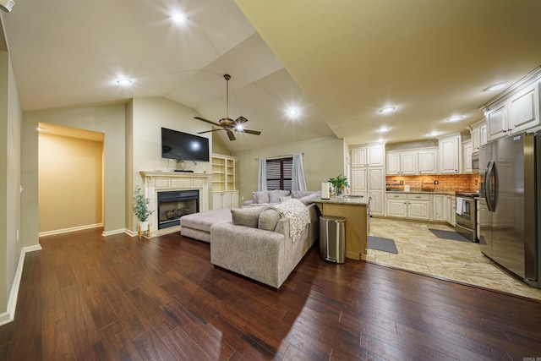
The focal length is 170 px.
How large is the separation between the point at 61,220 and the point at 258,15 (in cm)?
610

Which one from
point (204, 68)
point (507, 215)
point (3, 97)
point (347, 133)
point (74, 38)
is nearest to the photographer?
point (3, 97)

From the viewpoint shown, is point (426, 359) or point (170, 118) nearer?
point (426, 359)

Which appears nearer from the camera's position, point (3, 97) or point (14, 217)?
point (3, 97)

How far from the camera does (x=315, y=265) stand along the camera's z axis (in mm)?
2543

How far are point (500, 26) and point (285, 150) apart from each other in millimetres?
4988

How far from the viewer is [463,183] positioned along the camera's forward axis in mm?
4801

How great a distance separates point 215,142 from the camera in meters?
6.91

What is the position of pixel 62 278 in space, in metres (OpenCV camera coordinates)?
(-2.70, 1.27, 2.22)

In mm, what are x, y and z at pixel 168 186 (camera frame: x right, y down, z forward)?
(-2642, 153, 4453)

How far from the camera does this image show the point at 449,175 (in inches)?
196

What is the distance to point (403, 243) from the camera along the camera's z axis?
11.1 ft

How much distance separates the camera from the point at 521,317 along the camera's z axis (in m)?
1.56

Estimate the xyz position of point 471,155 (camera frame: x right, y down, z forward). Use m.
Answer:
(4.84, -0.61, 4.14)

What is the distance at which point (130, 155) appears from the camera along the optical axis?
13.3 ft

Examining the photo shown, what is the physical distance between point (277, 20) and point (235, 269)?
262 cm

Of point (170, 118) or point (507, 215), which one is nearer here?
point (507, 215)

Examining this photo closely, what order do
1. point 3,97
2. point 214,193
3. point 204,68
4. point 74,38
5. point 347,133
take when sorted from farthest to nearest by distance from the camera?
point 214,193, point 347,133, point 204,68, point 74,38, point 3,97

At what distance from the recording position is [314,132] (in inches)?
207

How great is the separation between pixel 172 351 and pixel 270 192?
4.71 meters

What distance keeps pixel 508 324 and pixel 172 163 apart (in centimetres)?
600

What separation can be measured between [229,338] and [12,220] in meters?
2.68

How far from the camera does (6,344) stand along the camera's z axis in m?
1.32
